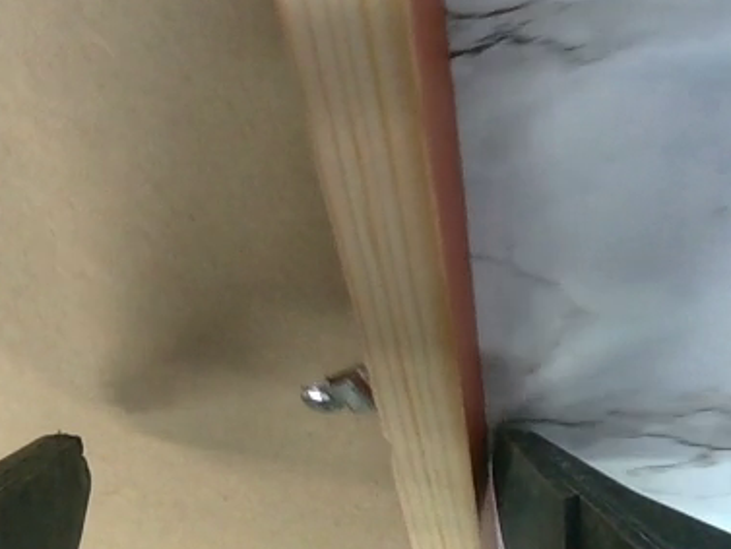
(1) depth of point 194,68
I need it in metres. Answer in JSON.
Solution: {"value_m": 0.108}
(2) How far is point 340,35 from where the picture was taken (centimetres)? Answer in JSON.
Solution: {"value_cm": 9.0}
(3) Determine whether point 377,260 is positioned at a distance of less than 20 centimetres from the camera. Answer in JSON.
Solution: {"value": true}
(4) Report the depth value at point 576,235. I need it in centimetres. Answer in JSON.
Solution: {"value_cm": 11.5}
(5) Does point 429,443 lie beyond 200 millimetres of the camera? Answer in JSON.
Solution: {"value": false}
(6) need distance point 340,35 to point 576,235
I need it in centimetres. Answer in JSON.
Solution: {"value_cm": 4.8}
